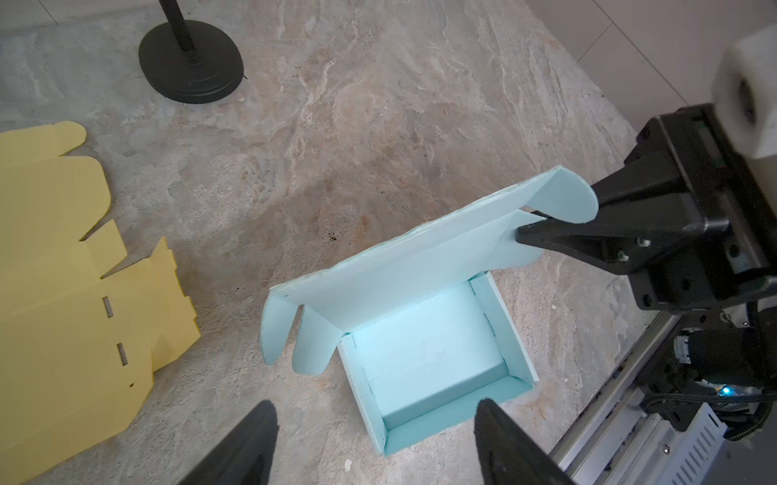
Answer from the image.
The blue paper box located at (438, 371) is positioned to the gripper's right.
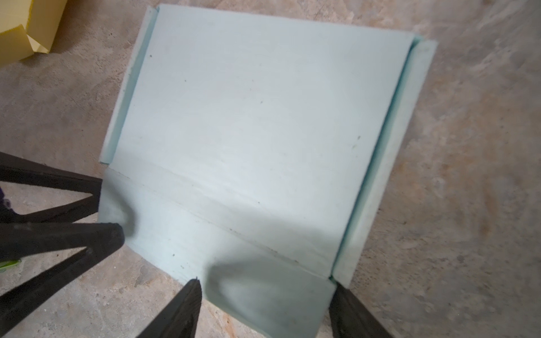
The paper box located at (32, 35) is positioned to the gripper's left.
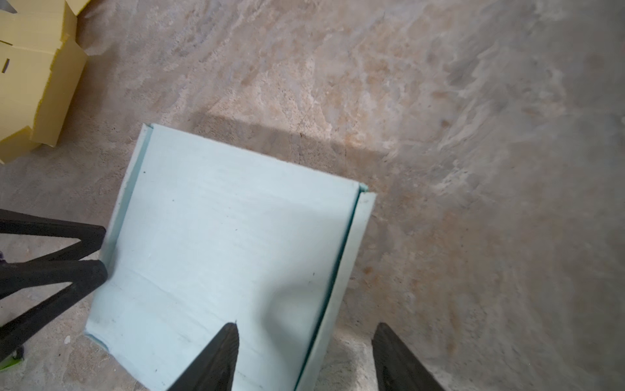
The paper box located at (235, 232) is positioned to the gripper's left.
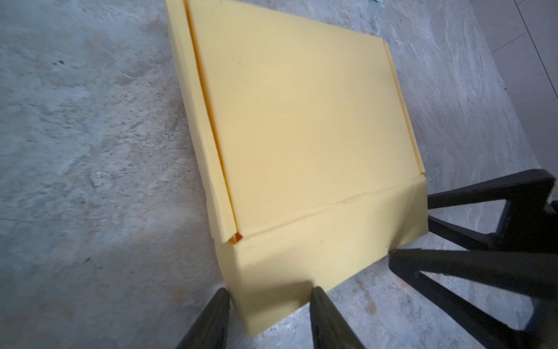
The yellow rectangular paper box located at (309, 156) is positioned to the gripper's right.
